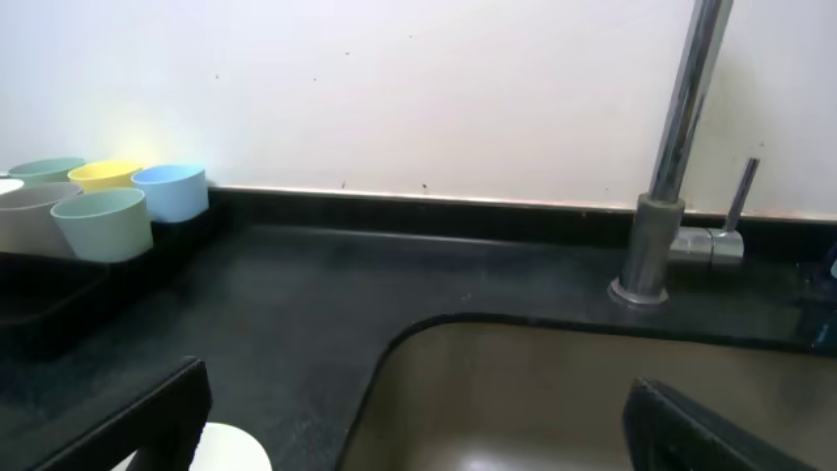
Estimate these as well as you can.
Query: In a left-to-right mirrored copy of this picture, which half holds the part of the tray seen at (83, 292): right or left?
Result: right
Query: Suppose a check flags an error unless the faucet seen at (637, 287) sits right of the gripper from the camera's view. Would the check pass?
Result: yes
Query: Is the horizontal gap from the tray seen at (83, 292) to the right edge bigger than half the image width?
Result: yes
